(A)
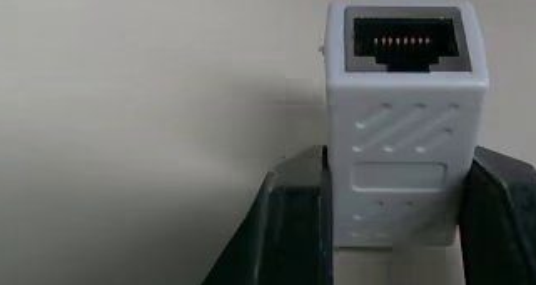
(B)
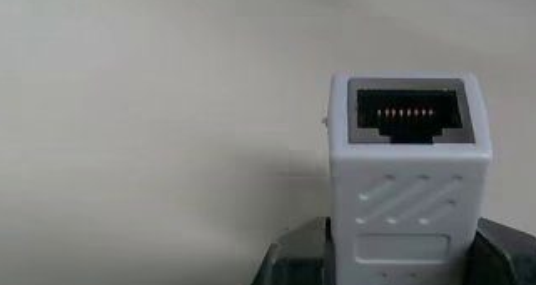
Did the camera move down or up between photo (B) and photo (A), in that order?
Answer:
Down.
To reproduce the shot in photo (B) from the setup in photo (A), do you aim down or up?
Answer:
Up.
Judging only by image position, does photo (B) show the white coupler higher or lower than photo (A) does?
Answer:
Lower.
